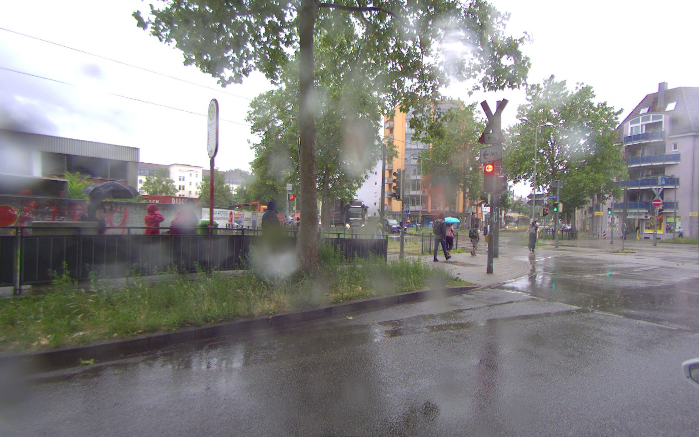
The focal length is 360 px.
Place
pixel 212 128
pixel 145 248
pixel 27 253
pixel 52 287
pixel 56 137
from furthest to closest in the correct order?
pixel 56 137, pixel 212 128, pixel 145 248, pixel 27 253, pixel 52 287

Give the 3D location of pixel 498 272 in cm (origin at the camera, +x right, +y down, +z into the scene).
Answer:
(427, 143, 1045)

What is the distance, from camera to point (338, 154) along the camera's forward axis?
27813 millimetres

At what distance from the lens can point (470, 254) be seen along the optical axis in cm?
1556

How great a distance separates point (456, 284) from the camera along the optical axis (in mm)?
8038

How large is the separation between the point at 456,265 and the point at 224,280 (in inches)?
303

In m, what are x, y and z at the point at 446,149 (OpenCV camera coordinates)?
(12.78, -9.36, 48.54)

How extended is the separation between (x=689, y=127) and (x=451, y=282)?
5076 cm

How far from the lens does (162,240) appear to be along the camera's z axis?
6789 millimetres

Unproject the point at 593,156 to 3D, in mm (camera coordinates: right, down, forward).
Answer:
(25204, -6445, 37438)

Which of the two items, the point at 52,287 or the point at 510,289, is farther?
the point at 510,289

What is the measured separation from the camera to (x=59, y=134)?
1835cm

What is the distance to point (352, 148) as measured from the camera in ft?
89.4

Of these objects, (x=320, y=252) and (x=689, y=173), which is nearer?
(x=320, y=252)

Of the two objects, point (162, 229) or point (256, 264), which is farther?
point (162, 229)

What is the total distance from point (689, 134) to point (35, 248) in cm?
5775

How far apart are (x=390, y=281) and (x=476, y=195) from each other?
4.74 m

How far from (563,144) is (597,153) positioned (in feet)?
26.2

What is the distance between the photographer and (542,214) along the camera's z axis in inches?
1416

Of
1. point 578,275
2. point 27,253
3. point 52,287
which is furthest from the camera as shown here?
point 578,275

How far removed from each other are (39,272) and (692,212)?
57157 mm

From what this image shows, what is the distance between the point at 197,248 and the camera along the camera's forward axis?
23.5 ft

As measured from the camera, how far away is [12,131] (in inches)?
673
